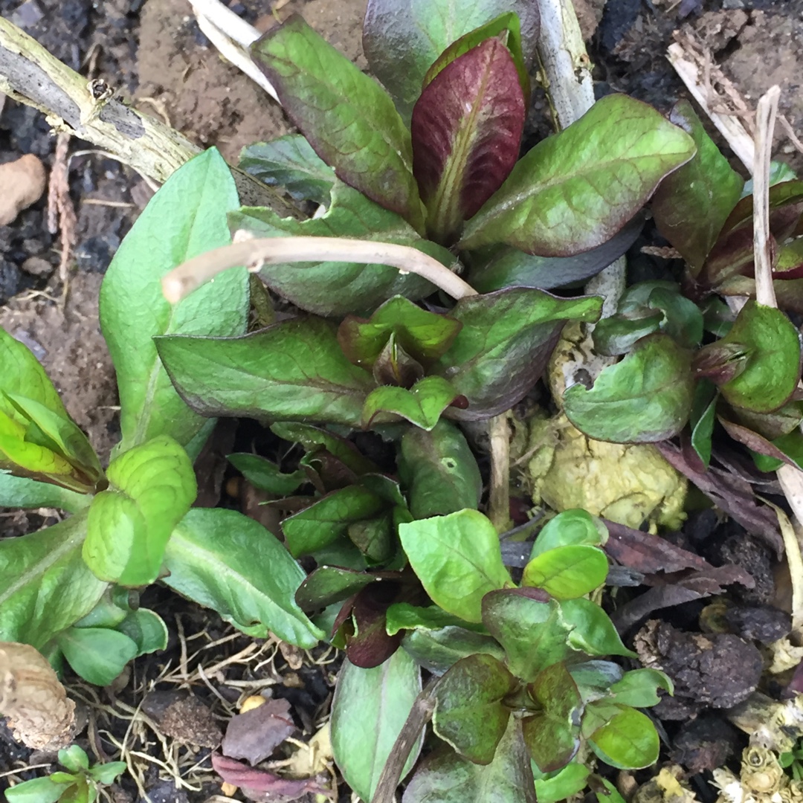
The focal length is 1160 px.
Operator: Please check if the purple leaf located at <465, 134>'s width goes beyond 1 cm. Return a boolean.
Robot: true
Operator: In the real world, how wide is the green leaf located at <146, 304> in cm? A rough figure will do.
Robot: 3
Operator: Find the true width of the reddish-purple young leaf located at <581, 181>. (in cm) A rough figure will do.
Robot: 2
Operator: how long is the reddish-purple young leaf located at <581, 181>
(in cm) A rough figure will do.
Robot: 5
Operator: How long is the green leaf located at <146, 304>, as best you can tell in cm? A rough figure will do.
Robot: 6
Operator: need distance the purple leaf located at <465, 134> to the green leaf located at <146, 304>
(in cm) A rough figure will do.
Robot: 8
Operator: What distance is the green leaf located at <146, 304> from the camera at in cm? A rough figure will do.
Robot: 25
